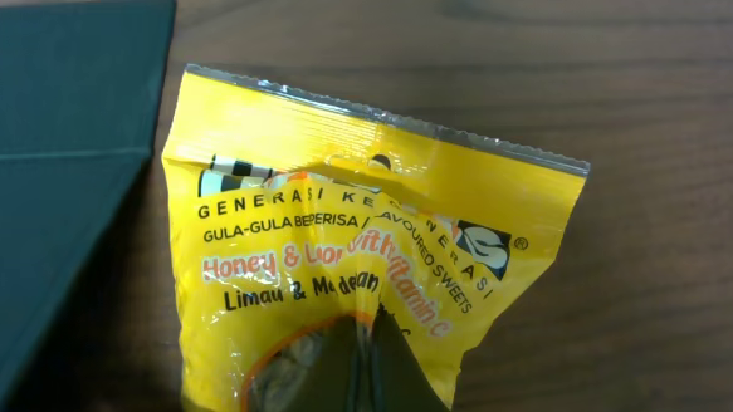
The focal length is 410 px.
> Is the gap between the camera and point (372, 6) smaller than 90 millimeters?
nope
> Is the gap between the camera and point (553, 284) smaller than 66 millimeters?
nope
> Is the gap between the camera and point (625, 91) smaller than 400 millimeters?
yep
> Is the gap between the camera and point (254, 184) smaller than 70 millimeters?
nope
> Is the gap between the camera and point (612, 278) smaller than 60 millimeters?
nope
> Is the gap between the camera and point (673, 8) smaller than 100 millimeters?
nope
